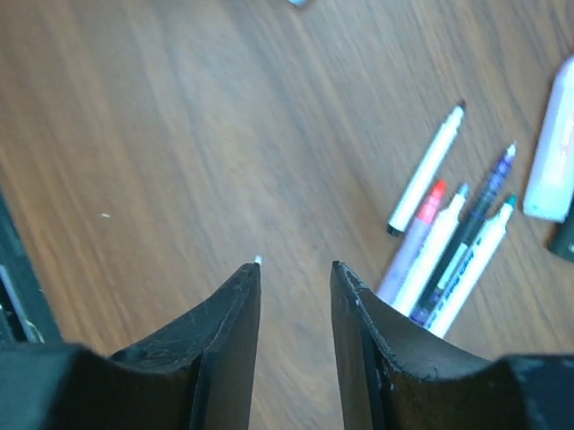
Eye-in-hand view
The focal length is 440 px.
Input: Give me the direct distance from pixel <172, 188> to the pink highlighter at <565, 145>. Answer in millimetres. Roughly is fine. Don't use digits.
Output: Two hundred thirty-five millimetres.
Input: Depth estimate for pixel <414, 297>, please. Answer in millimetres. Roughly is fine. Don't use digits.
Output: Two hundred fifty-seven millimetres.
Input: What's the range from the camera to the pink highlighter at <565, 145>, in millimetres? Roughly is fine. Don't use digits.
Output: Two hundred thirty-two millimetres.
